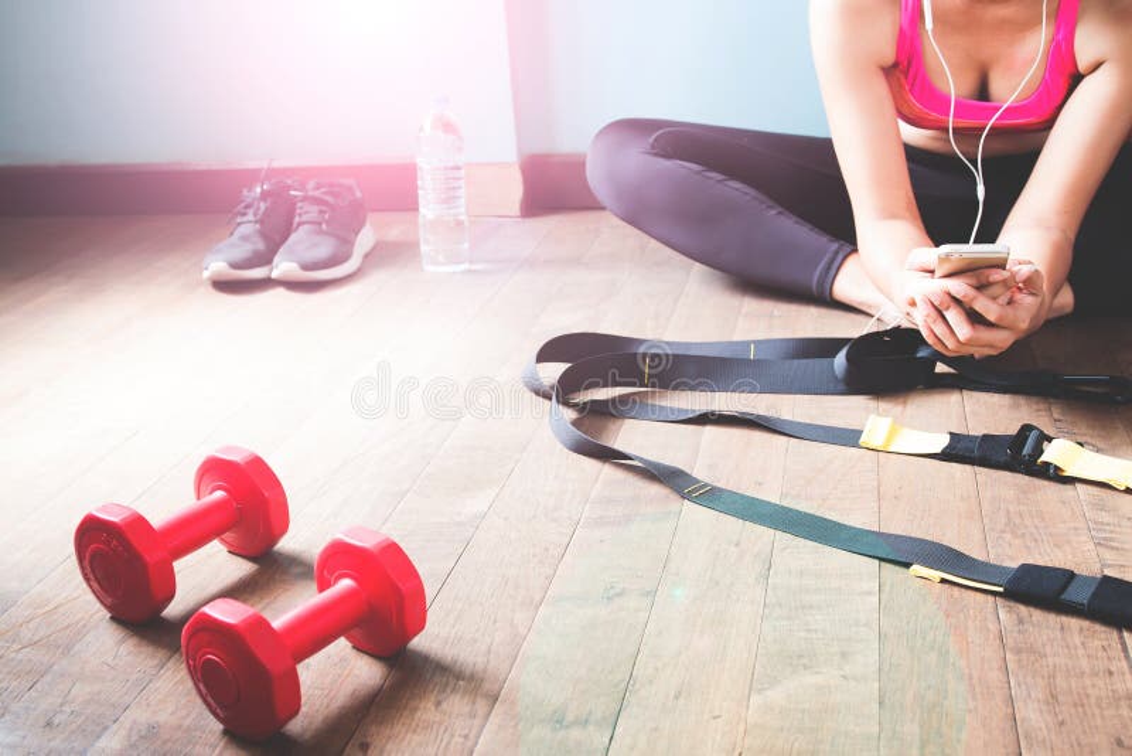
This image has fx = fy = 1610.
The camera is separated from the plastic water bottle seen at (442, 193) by 2107 mm.
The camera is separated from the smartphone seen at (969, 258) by 1417 mm.
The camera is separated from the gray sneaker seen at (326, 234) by 1961 mm.
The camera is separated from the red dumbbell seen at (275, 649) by 1142 mm.
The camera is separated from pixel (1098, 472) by 1400 mm.
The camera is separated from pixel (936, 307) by 1462 mm.
